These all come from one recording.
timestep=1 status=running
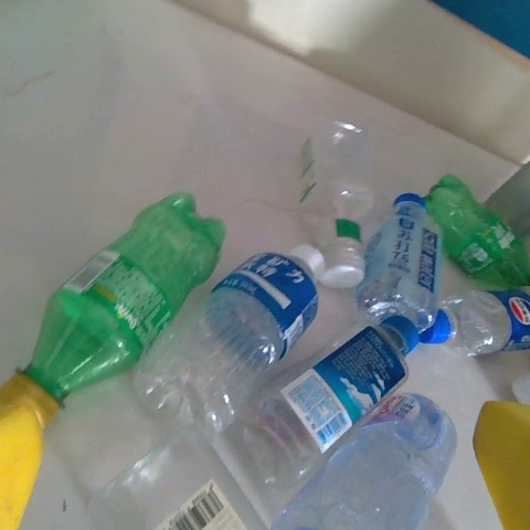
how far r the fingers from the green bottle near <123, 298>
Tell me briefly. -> approx 15.3 centimetres
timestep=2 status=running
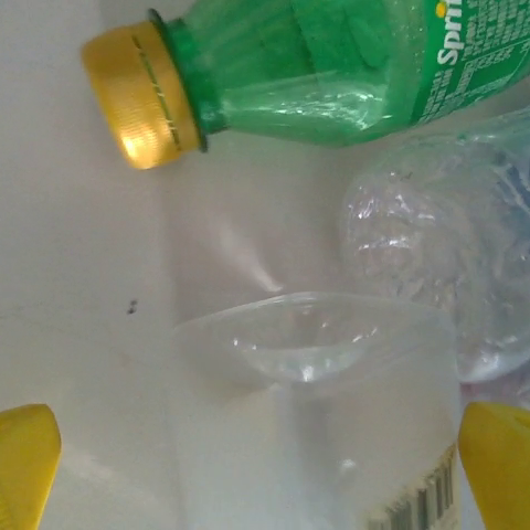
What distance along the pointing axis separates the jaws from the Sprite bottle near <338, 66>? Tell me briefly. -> 2.9 centimetres forward.
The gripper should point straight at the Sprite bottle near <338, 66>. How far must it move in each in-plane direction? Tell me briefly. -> Roughly 1.6 centimetres to the right and 7.0 centimetres up.
